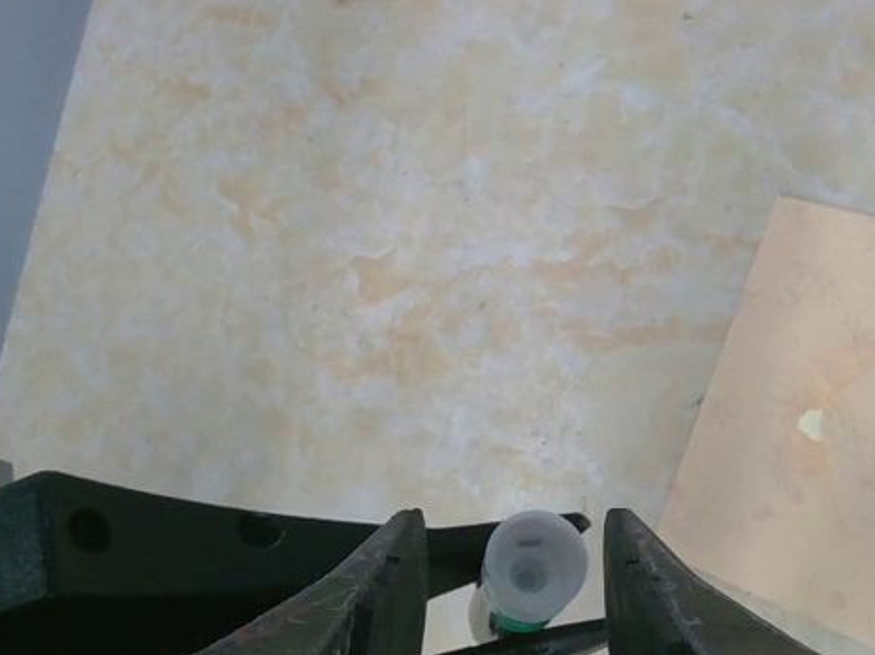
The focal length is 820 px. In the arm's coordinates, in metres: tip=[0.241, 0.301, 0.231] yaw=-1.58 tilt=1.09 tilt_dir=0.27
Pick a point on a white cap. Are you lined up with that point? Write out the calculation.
White cap: pixel (533, 567)
Spot straight below the gripper: (764, 530)
Offset right in the picture: about -0.003 m
Offset up in the picture: about -0.008 m
Picture right, in the arm's axes = (cos(yaw), sin(yaw)) = (cos(-1.58), sin(-1.58)) = (-0.009, -1.000)
Picture up, in the arm's axes = (-sin(yaw), cos(yaw)) = (1.000, -0.009)
Move = offset right * picture right + offset up * picture up = -0.003 * (-0.009, -1.000) + (-0.008) * (1.000, -0.009) = (-0.008, 0.003) m
Goal = tip + move = (0.241, 0.301) + (-0.008, 0.003) = (0.233, 0.304) m
Length of the move = sqrt((-0.008)^2 + 0.003^2) = 0.009 m
Lined up (within 0.02 m)? 0.009 < 0.02, so yes
